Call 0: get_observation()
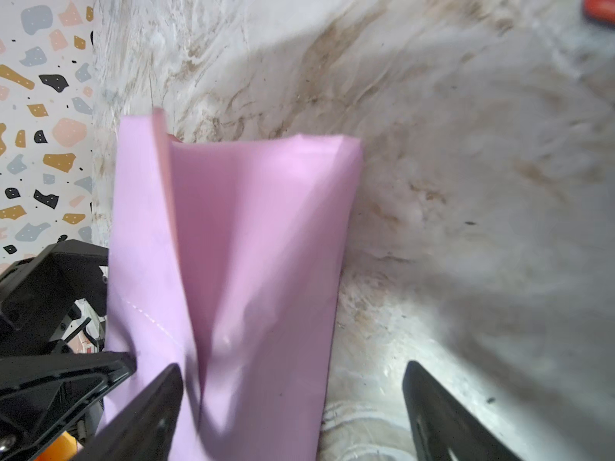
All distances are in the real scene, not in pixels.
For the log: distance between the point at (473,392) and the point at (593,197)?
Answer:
As the crow flies, the point at (473,392) to the point at (593,197) is 7.5 cm.
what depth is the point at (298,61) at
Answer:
Relative to the camera, the point at (298,61) sits at a depth of 15.3 cm.
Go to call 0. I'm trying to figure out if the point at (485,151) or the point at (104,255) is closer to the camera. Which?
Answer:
In the depth comparison of the point at (485,151) and the point at (104,255), the closer one is the point at (485,151).
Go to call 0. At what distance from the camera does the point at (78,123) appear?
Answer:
Along the camera's viewing axis, the point at (78,123) is 54.7 cm out.
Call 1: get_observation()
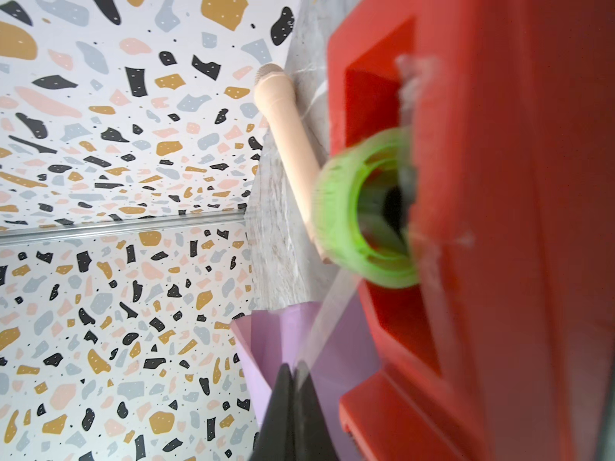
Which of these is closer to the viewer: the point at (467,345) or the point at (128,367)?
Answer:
Of the point at (128,367) and the point at (467,345), the one nearer the lens is the point at (467,345).
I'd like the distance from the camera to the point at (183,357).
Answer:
Relative to the camera, the point at (183,357) sits at a depth of 76.0 cm.
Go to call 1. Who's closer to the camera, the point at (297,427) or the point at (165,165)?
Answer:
Depth-wise, of the point at (297,427) and the point at (165,165), the nearer is the point at (297,427).
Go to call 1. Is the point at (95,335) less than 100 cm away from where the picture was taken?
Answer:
yep
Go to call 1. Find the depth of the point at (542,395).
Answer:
The point at (542,395) lies at roughly 7.2 cm from the camera.
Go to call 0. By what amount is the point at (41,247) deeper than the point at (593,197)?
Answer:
The range offset of the point at (41,247) beyond the point at (593,197) is 47.3 cm.
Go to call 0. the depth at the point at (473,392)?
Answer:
Seen from the camera, the point at (473,392) lies at a depth of 10.4 cm.
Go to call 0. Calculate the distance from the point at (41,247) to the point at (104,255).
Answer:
The real-world distance between the point at (41,247) and the point at (104,255) is approximately 57.6 cm.
